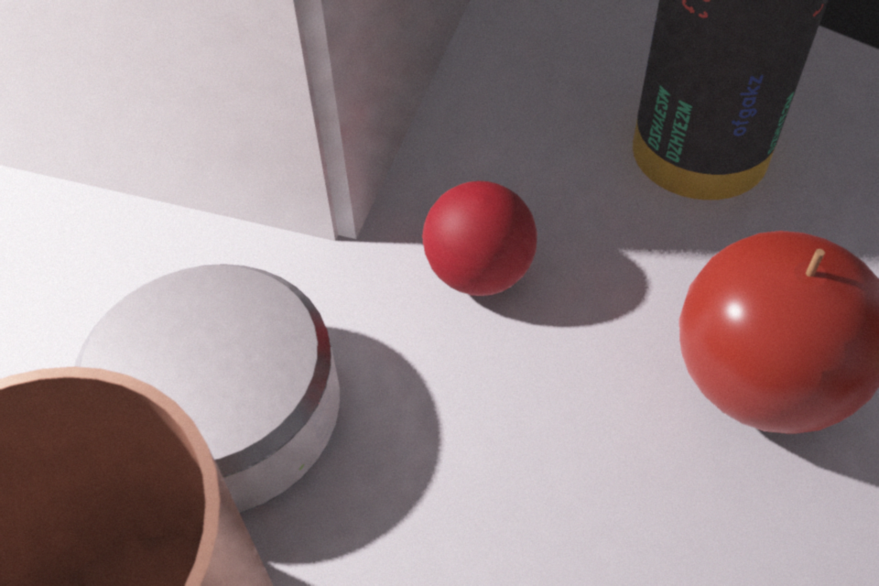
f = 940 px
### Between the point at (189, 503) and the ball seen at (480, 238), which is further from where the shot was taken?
The ball seen at (480, 238)

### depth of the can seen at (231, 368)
11.9 in

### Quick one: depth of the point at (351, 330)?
13.9 in

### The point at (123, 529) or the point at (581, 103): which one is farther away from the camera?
The point at (581, 103)

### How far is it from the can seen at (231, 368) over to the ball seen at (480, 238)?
3.8 in

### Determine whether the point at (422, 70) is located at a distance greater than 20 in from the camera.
Nope

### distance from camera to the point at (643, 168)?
15.7 in

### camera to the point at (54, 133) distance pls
15.0 in

